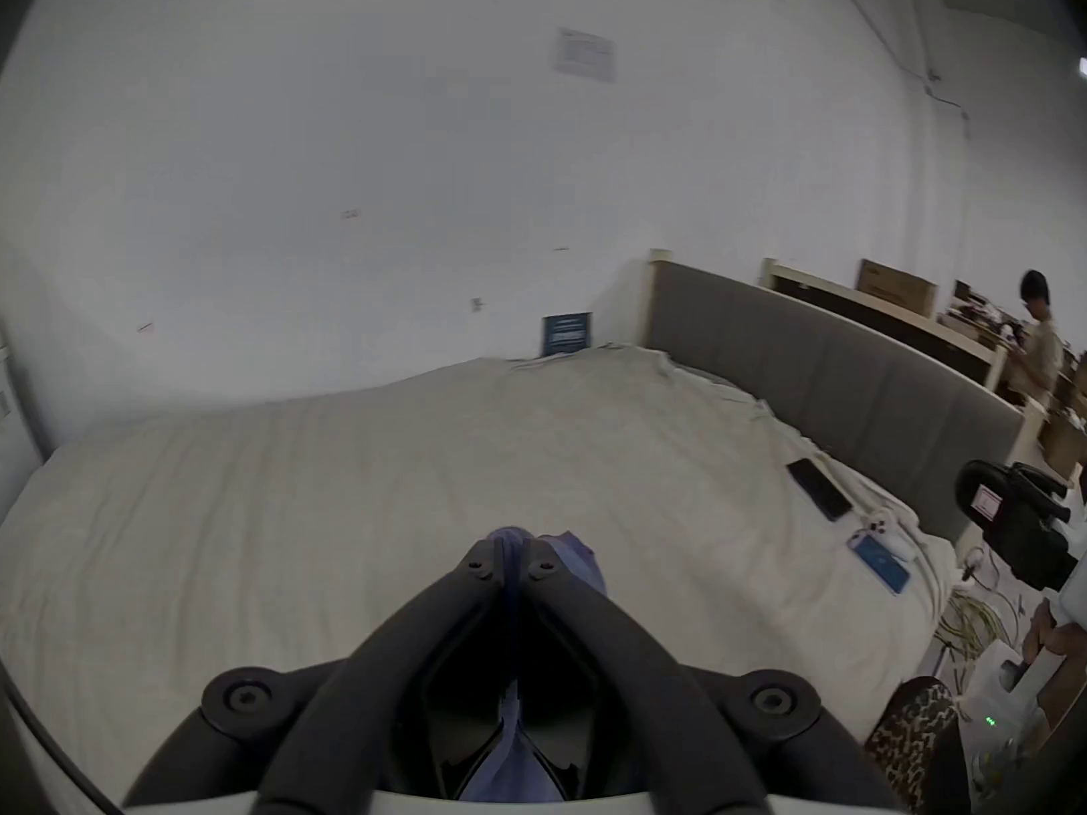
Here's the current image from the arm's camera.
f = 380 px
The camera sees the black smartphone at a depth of 62.3 cm.
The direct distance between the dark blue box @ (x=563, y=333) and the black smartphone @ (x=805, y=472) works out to 84.7 cm.
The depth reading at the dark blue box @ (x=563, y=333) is 125.9 cm.
